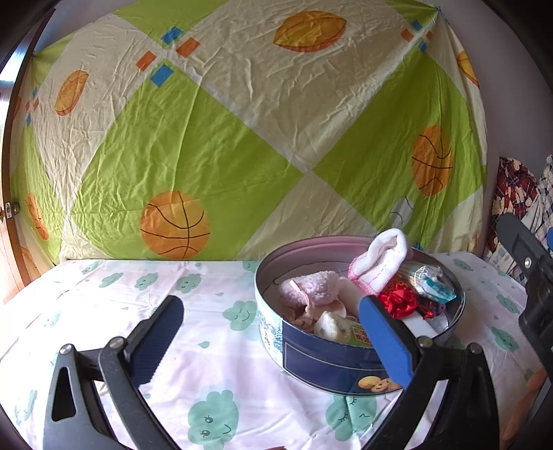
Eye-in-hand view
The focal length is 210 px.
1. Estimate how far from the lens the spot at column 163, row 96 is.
~27.8 cm.
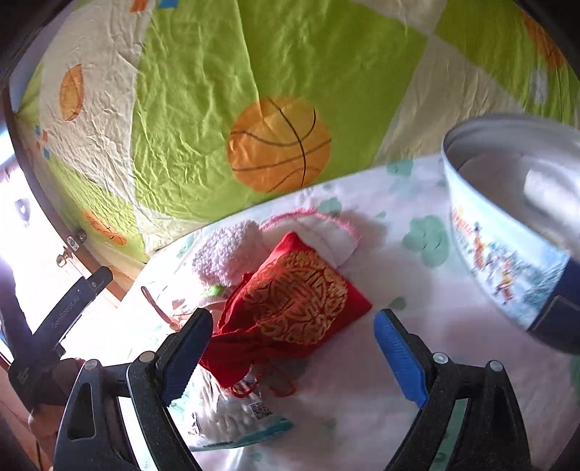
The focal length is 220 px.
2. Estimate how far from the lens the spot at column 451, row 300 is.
~12.3 cm.
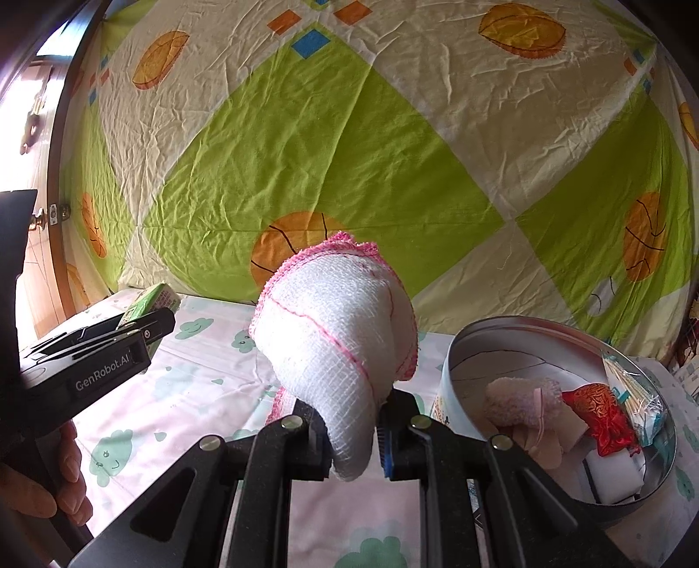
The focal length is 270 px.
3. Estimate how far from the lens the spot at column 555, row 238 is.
~28.2 cm.
